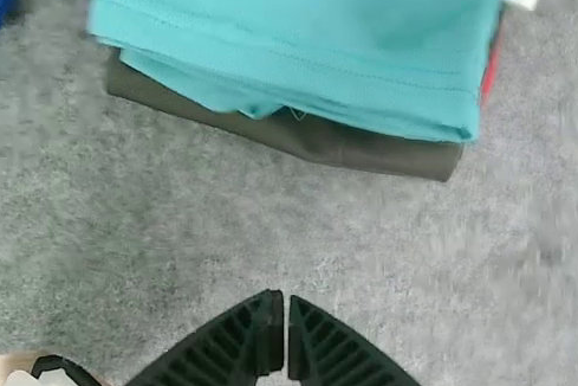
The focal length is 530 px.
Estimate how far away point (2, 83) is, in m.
0.22
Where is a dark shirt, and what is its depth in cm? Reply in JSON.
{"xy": [287, 136], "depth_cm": 22.7}
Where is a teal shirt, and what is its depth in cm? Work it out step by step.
Location: (299, 6)
Opposite edges: (99, 38), (489, 38)
Apparent size = 489 - 99 = 390 px
Real size: about 14.1 cm
Depth = focal length * real size / apparent size = 530 * 14.1 / 390 = 19.2 cm
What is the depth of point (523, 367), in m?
0.31
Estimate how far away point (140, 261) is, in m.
0.25
